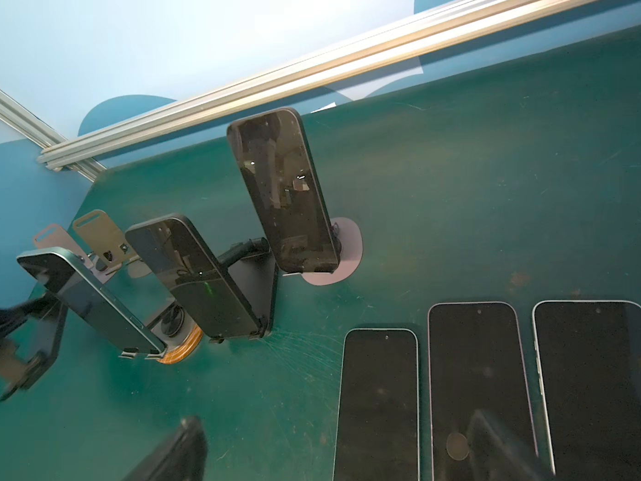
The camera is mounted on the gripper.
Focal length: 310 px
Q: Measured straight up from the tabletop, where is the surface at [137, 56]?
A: It's 15.4 centimetres up.
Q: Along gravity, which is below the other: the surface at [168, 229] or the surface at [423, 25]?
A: The surface at [423, 25] is lower.
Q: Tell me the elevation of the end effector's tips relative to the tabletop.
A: The tips are 19.6 centimetres up.
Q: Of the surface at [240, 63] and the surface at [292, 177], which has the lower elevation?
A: It's the surface at [240, 63].
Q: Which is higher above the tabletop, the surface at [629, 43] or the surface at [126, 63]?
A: It's the surface at [126, 63].
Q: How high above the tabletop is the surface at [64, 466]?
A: It's 0.0 centimetres up.
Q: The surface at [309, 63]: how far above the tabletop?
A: Its height is 8.6 centimetres.
